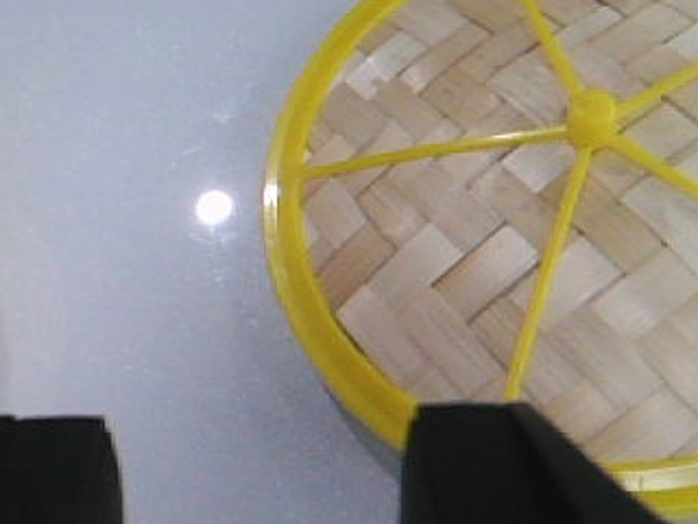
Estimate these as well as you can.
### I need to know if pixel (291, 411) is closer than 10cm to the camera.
no

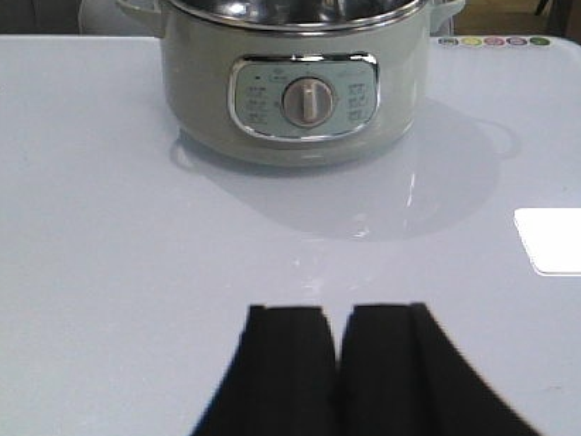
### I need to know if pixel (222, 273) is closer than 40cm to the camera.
no

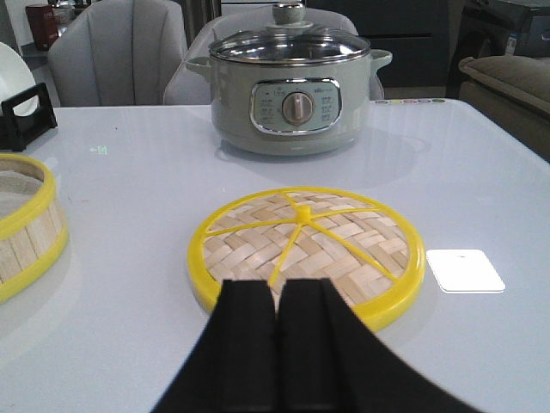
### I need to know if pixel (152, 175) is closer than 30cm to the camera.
no

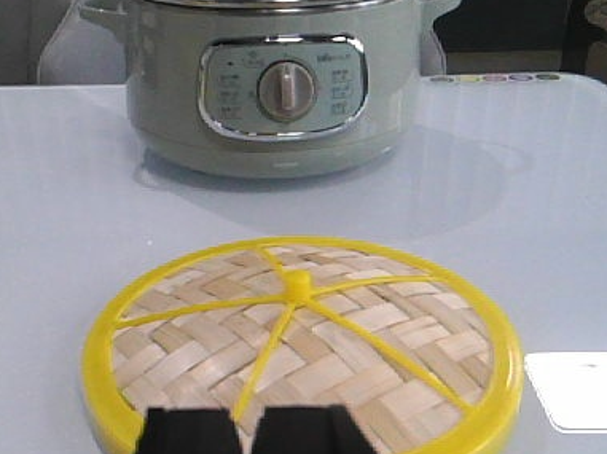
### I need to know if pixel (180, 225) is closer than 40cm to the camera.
no

